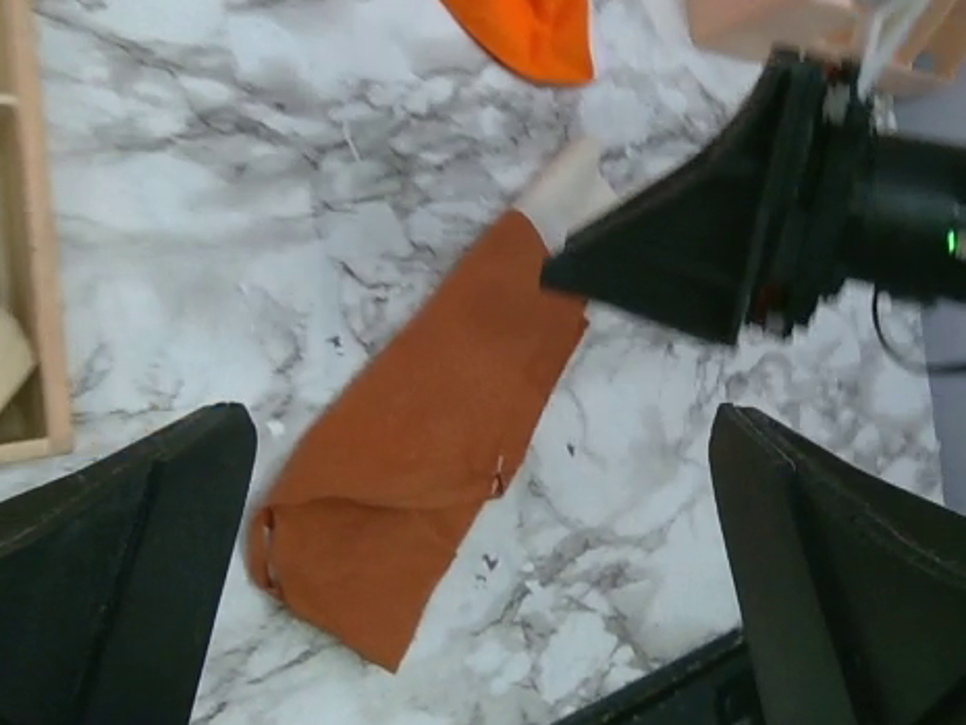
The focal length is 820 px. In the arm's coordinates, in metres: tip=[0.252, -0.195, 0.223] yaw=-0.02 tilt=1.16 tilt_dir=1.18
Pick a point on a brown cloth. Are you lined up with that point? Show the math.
Brown cloth: at (381, 489)
Spot straight below the gripper: (142, 438)
Gap right in the picture ≈ 0.097 m
Gap up in the picture ≈ -0.022 m
Picture right, in the arm's axes = (cos(yaw), sin(yaw)) = (cos(-0.02), sin(-0.02)) = (1.000, -0.020)
Picture up, in the arm's axes = (-sin(yaw), cos(yaw)) = (0.020, 1.000)
Move = gap right · picture right + gap up · picture up = 0.097 · (1.000, -0.020) + (-0.022) · (0.020, 1.000) = (0.097, -0.024) m
Goal = tip + move = (0.252, -0.195) + (0.097, -0.024) = (0.349, -0.219) m
Length of the move = √(0.097² + (-0.024)²) = 0.100 m
Lined up (within 0.02 m)? 0.100 ≥ 0.02, so no
